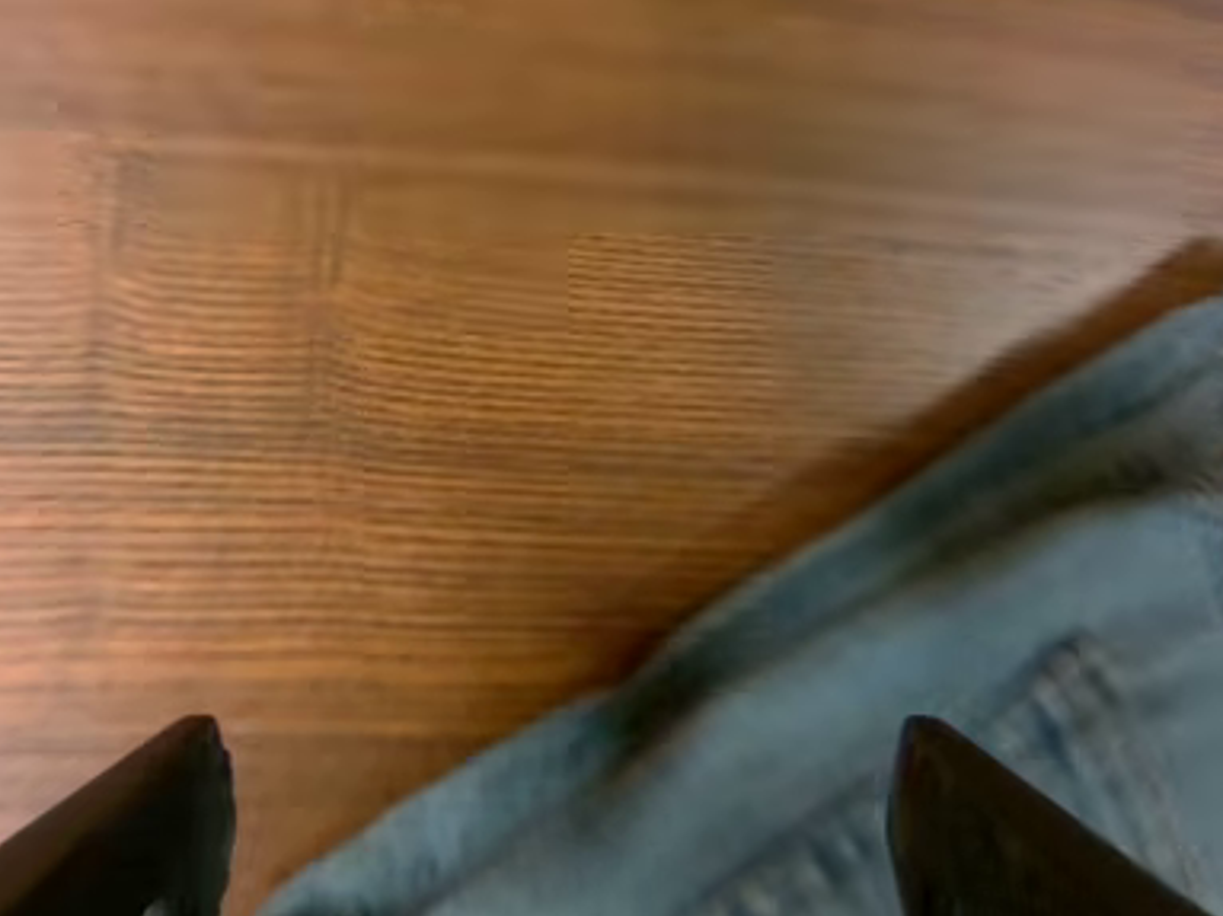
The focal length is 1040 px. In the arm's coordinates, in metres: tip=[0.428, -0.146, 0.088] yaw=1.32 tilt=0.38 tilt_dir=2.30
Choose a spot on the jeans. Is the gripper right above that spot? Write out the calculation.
Jeans: pixel (1218, 588)
Going straight down, the gripper lands at: (446, 507)
Gap right in the picture: about 0.159 m
Gap up in the picture: about -0.020 m
Picture right, in the arm's axes = (cos(yaw), sin(yaw)) = (cos(1.32), sin(1.32)) = (0.248, 0.969)
Picture up, in the arm's axes = (-sin(yaw), cos(yaw)) = (-0.969, 0.248)
Move = gap right * picture right + gap up * picture up = 0.159 * (0.248, 0.969) + (-0.020) * (-0.969, 0.248) = (0.059, 0.149) m
Target = tip + move = (0.428, -0.146) + (0.059, 0.149) = (0.487, 0.003) m
Distance to move = sqrt(0.059^2 + 0.149^2) = 0.160 m
Lined up (within 0.02 m)? 0.160 >= 0.02, so no
